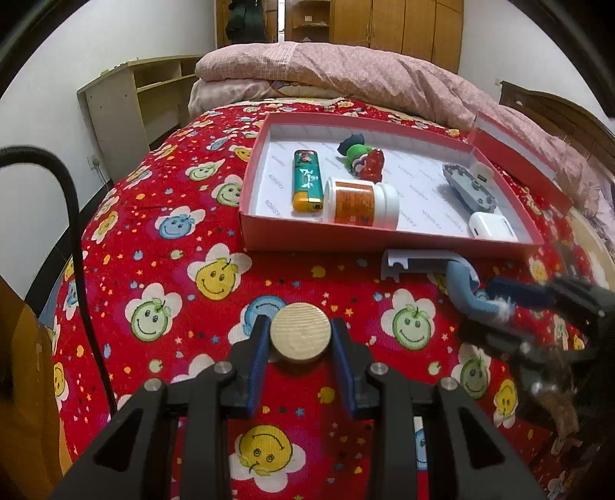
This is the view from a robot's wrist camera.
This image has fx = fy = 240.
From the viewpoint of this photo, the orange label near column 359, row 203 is 13 centimeters away.
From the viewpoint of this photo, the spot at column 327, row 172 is 20 centimeters away.
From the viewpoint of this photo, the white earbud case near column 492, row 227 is 15 centimeters away.
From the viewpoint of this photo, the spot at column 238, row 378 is 8 centimeters away.
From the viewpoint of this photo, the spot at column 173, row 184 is 19 centimeters away.
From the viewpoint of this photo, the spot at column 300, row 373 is 11 centimeters away.
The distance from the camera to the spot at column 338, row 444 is 9 centimeters.
